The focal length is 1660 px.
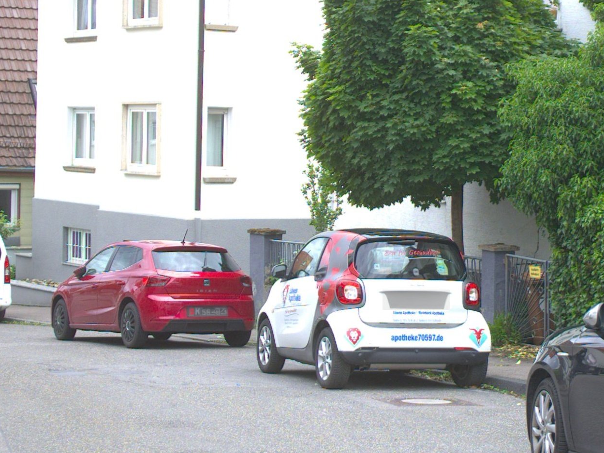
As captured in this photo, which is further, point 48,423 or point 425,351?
point 425,351

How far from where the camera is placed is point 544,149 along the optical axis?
18.5 meters

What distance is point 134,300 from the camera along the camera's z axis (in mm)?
22129

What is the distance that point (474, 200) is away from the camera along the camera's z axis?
74.8ft

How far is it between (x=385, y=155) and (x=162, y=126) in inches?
460

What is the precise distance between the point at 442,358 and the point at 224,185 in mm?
15984

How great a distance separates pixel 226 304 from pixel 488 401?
23.5 feet

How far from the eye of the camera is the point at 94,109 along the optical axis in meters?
37.3

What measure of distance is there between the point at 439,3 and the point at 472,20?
0.50 m

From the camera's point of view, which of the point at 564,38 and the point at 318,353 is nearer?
the point at 318,353

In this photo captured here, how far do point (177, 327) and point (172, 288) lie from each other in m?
0.51

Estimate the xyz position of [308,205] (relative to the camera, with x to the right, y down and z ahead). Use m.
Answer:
(0.13, -0.41, 32.39)

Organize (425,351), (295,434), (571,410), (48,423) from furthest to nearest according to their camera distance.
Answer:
1. (425,351)
2. (48,423)
3. (295,434)
4. (571,410)

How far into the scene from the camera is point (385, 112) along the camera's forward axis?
21.4 m

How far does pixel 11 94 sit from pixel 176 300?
22.6 metres

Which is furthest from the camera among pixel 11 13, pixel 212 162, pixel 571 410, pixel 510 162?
pixel 11 13

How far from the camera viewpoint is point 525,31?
69.5 ft

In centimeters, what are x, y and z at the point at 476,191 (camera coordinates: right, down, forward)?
(239, -48, 2274)

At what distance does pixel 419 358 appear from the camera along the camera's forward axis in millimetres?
15690

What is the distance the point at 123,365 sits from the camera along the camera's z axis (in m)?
18.4

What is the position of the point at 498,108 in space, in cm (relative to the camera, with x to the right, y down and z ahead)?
(248, -148, 2080)

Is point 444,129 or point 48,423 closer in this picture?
point 48,423

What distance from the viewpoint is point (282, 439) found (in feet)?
38.2
